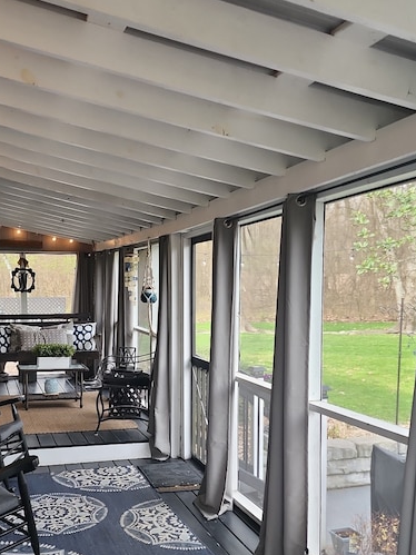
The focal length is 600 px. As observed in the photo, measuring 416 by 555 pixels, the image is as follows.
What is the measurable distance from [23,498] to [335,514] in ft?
5.54

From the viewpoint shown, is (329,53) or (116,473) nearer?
(329,53)

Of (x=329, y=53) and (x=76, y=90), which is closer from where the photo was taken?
(x=329, y=53)

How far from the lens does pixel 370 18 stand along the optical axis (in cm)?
169

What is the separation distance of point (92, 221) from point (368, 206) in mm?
4216

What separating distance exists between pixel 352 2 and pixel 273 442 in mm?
2321

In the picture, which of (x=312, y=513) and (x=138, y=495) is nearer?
(x=312, y=513)

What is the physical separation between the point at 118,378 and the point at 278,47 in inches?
182

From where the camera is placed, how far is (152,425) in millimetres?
5424

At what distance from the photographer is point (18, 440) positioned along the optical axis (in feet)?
15.5

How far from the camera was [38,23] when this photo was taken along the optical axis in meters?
2.14

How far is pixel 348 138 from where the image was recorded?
284 cm

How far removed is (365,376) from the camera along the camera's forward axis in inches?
117

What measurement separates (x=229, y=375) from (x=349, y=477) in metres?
1.26

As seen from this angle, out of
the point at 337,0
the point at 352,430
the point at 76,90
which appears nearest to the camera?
the point at 337,0

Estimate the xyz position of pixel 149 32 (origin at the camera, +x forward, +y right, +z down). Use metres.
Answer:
(2.08, -0.20, -0.82)

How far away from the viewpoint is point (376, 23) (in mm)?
1706

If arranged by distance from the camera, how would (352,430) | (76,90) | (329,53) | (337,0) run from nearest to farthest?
(337,0), (329,53), (76,90), (352,430)

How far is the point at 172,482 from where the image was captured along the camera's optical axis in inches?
187

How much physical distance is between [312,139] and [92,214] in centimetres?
359

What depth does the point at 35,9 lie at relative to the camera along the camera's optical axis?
2129mm

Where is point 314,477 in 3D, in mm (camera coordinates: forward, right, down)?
(3360, 602, 1140)

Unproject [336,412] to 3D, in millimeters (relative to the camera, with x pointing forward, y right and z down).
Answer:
(3099, 662, 700)
